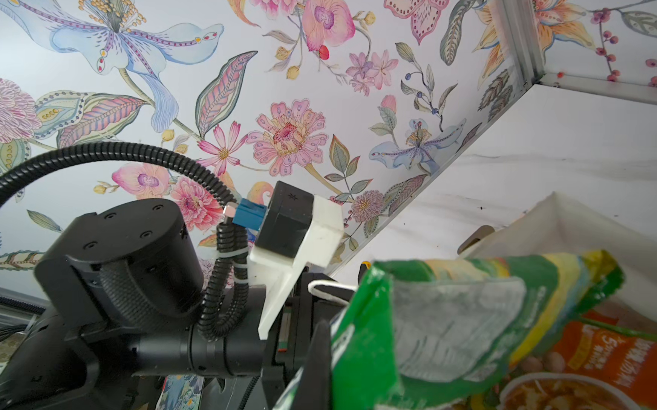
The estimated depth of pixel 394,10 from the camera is 423 mm.
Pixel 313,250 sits 146 mm from the camera.
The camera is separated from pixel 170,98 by 396 mm.
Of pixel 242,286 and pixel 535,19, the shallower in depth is pixel 242,286.
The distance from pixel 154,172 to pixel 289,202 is 421 mm.
